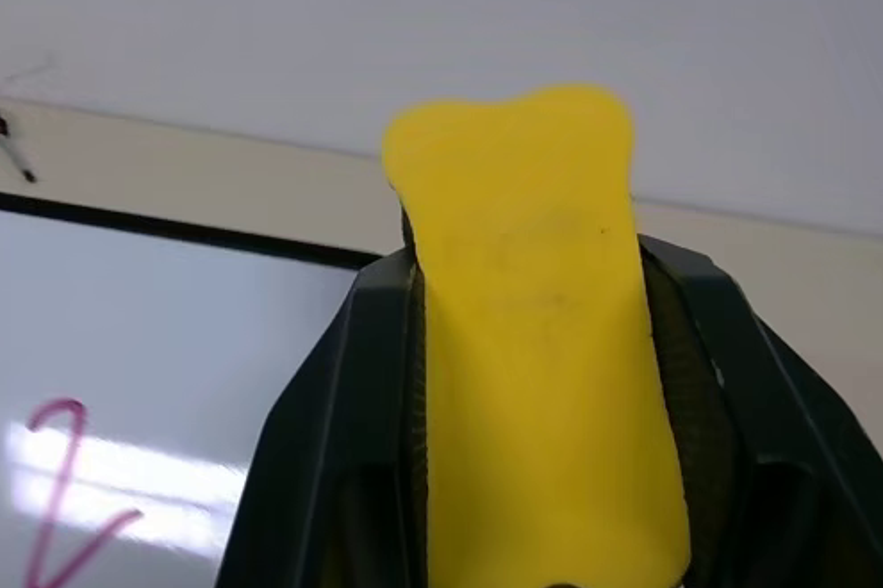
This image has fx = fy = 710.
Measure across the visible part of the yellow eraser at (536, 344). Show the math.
True size ~ 6.5 cm
Endpoints: (510, 101), (562, 586)
Size in the image = sqrt((562 - 510)**2 + (586 - 101)**2) = 488 px
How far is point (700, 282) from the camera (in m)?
0.082
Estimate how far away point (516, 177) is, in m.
0.099
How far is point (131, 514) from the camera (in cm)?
13.4
